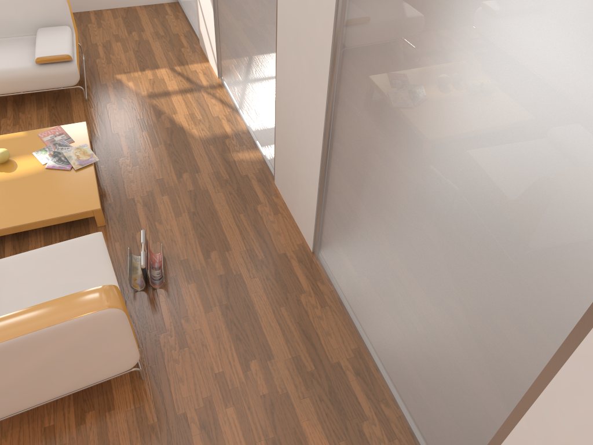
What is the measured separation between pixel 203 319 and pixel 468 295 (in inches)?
61.4

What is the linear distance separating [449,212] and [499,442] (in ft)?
2.62

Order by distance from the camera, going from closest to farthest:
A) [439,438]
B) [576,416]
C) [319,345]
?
[576,416] → [439,438] → [319,345]

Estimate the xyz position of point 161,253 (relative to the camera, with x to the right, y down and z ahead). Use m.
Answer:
(-0.82, 0.19, 3.11)

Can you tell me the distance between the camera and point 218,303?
289 cm

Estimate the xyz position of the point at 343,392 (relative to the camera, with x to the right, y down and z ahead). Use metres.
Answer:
(0.23, 0.84, 2.54)

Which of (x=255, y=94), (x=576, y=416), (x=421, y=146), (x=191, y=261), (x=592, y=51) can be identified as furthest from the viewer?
(x=255, y=94)

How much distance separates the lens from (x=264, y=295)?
2944 millimetres

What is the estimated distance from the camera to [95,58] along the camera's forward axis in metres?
4.83

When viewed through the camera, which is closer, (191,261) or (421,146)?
(421,146)

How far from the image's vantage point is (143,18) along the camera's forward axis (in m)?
5.49

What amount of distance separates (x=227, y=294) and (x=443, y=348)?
136 centimetres

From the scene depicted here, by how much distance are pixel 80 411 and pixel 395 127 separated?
1.93 meters

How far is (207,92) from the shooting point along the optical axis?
4.48 meters

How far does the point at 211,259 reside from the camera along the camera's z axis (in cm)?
312

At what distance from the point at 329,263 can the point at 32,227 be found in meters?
1.80

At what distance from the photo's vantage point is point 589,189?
118cm

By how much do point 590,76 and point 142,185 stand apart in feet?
9.84

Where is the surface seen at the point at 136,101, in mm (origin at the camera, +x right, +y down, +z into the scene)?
(-1347, -1025, 4337)

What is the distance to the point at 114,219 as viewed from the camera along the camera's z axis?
332 cm

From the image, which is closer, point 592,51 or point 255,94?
point 592,51

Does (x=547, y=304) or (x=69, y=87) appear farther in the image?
(x=69, y=87)

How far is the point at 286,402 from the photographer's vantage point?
8.16ft
